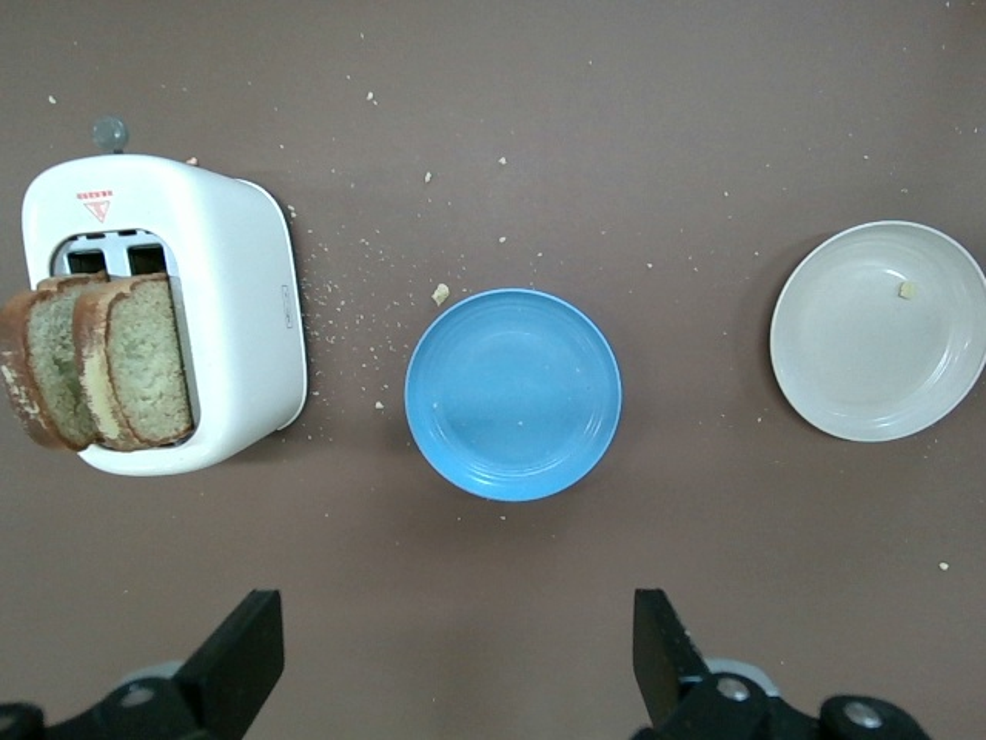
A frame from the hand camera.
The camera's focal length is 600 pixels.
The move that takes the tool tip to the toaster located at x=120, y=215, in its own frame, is 9.4 inches to the left, 5.9 inches up and 9.5 inches forward.
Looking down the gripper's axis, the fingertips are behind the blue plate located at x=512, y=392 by 15.9 inches.
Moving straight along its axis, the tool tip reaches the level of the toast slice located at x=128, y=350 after 7.8 inches.
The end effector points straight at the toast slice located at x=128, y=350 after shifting 8.4 inches to the left and 2.4 inches up.
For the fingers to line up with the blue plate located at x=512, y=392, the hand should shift 0.9 inches to the right.
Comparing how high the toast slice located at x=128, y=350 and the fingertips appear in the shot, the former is higher.
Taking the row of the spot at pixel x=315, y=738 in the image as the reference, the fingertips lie above it.
